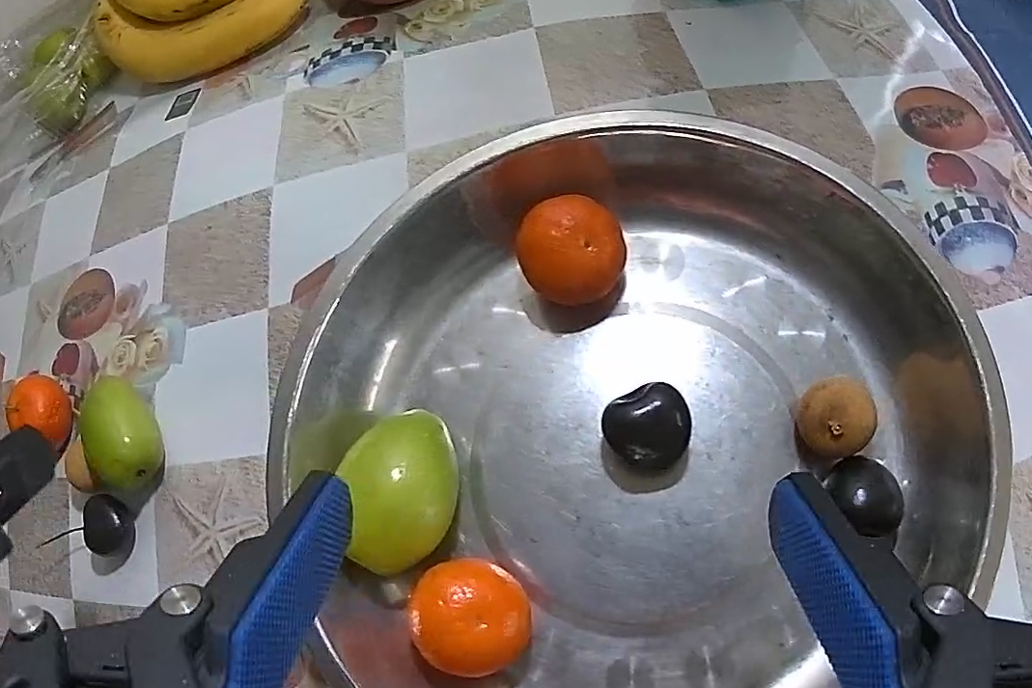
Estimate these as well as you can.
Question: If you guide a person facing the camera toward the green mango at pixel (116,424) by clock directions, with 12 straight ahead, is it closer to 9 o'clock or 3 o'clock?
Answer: 3 o'clock

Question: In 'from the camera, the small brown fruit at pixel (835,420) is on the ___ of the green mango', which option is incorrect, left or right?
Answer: left

